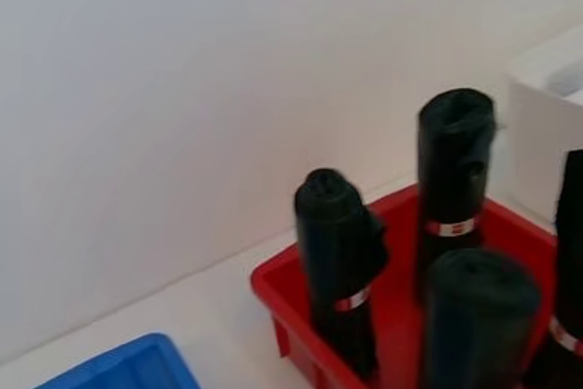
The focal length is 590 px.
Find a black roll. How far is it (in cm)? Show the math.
Pixel: (480, 296)
Opposite edges: (422, 358), (516, 383)
Size in pixels = √((516 - 422)² + (383 - 358)²) = 97 px
Actual size ≈ 4.0 cm
Depth = focal length × actual size / size in pixels = 590 × 4.0 / 97 = 24.3 cm
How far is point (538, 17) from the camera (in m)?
0.539
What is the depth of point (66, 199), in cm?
42.6
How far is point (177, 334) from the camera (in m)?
0.474
